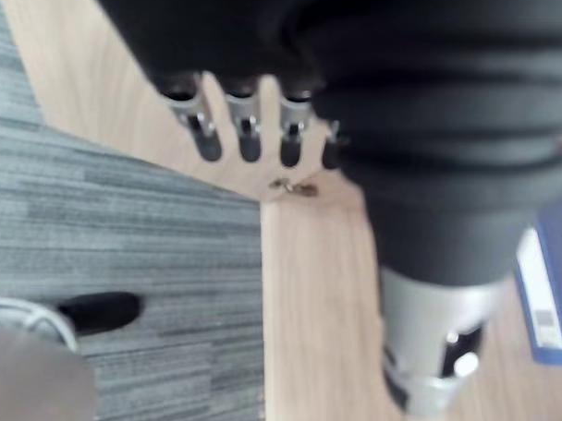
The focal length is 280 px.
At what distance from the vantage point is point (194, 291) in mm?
590

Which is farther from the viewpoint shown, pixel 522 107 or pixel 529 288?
pixel 529 288

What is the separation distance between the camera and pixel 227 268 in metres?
0.63

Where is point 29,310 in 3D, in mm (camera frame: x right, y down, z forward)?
(-238, 95, 269)

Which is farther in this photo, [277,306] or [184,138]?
[277,306]

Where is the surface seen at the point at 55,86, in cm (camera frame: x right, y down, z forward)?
(-29.4, -16.2, 37.6)

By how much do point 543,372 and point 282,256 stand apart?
0.45 metres

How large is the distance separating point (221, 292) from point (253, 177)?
26.4 centimetres

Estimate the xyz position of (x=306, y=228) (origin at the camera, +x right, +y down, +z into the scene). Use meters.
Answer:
(0.062, 0.042, 0.676)

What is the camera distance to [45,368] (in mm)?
196

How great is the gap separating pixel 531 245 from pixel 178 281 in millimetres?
579

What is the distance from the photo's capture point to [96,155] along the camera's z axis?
56.4cm

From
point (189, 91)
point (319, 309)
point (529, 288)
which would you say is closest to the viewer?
point (189, 91)

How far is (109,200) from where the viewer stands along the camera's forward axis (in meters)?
0.56

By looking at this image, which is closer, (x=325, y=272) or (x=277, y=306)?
(x=277, y=306)

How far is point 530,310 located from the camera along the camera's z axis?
32.0cm

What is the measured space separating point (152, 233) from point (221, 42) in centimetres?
58.1

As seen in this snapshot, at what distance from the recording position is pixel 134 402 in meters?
0.50

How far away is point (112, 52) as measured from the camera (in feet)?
1.01

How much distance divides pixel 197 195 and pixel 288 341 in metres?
0.38

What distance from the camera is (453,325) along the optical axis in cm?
4.2

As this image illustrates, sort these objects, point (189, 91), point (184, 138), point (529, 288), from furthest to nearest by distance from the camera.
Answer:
point (184, 138) > point (529, 288) > point (189, 91)

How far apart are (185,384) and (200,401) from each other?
46mm
